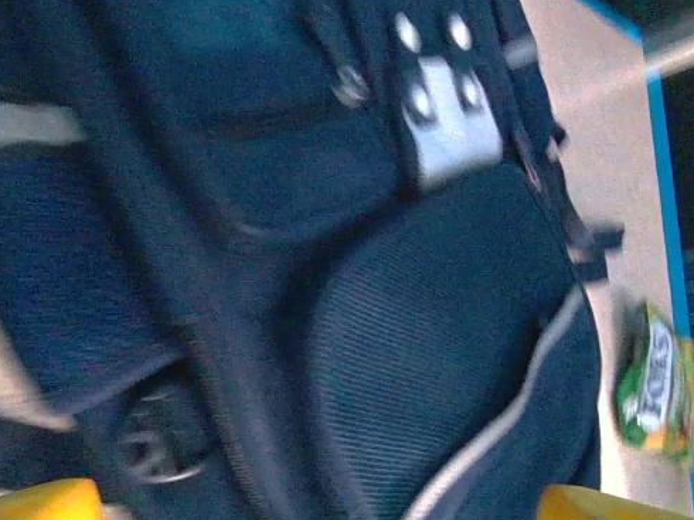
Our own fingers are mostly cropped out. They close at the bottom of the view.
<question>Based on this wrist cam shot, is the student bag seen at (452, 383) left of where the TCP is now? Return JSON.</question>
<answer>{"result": false}</answer>
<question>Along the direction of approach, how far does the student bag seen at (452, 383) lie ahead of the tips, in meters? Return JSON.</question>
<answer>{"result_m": 0.126}</answer>
